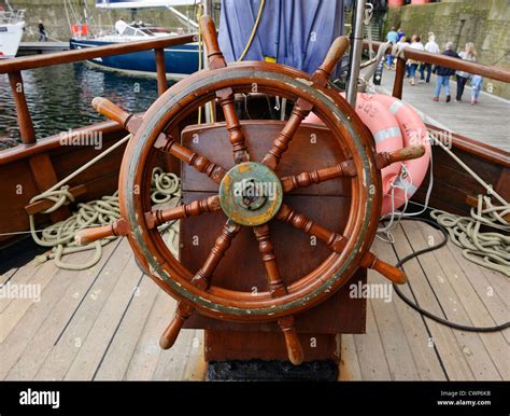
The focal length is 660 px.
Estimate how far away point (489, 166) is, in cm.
351.1
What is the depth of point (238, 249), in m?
2.282
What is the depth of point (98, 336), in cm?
270.4
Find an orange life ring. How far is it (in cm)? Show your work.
Location: (391, 138)
Opposite edges: (376, 94), (411, 195)
Apparent size = sqrt((411 - 376)^2 + (195 - 94)^2) = 107 px
Physical size: about 50.9 cm
Distance from the camera = focal length * physical size / apparent size = 660 * 50.9 / 107 = 314.0 cm
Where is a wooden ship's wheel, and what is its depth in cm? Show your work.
Location: (243, 191)
Opposite edges: (204, 16), (295, 362)
Apparent size = sqrt((295 - 204)^2 + (362 - 16)^2) = 358 px
Physical size: about 115.5 cm
Distance from the camera = focal length * physical size / apparent size = 660 * 115.5 / 358 = 212.9 cm
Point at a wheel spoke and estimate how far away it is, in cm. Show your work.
Location: (349, 168)
Opposite edges: (282, 184), (424, 149)
Apparent size = sqrt((424 - 282)^2 + (184 - 149)^2) = 146 px
Physical size: about 47.1 cm
Distance from the camera = focal length * physical size / apparent size = 660 * 47.1 / 146 = 212.9 cm
